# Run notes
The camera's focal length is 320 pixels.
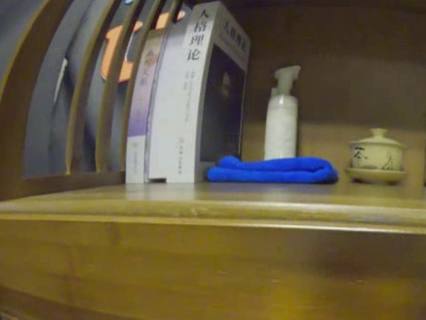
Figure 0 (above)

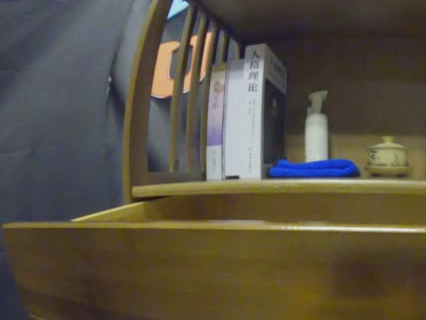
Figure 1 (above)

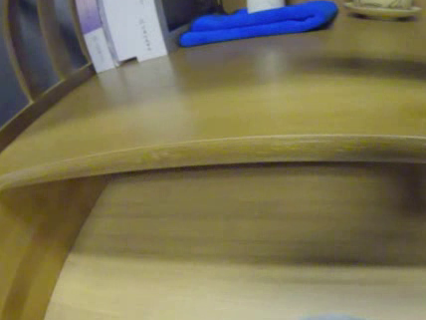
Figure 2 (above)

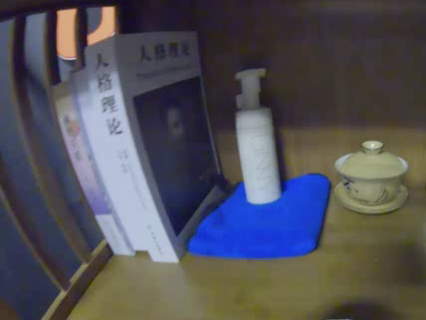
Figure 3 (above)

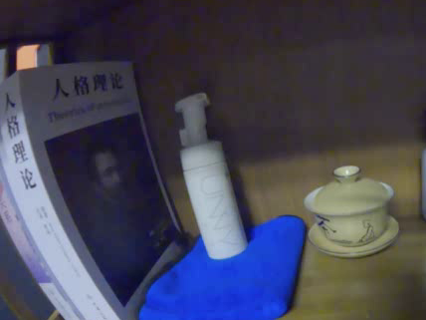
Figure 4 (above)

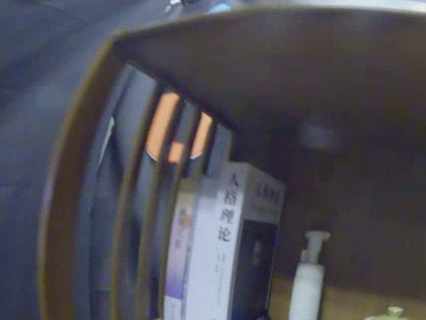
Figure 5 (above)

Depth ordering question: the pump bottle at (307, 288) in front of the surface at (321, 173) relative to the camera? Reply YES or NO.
YES
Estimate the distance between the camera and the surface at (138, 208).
The surface at (138, 208) sits about 1021 mm away.
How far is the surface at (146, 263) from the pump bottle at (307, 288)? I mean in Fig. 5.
About 232 mm.
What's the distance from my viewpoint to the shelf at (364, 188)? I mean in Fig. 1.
The shelf at (364, 188) sits about 270 mm away.
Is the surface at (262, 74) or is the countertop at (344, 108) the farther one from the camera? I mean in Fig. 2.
The surface at (262, 74).
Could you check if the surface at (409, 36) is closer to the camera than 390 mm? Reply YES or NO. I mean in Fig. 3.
YES
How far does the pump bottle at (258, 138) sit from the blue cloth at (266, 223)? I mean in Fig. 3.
Approximately 111 mm.
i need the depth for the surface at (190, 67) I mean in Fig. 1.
567 mm or so.
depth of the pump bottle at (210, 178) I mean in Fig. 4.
Around 302 mm.
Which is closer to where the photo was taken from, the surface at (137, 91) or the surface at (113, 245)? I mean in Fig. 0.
Looks like the surface at (113, 245).
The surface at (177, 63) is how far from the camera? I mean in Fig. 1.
It's 516 mm away.
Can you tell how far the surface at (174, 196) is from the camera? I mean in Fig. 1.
Depth: 364 mm.
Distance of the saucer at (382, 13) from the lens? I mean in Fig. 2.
I'd say 276 mm.
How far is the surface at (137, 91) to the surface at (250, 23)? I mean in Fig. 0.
roughly 256 mm
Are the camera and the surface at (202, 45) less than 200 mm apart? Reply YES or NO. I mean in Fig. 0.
NO
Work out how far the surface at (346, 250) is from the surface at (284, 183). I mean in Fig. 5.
Best guess: 164 mm.
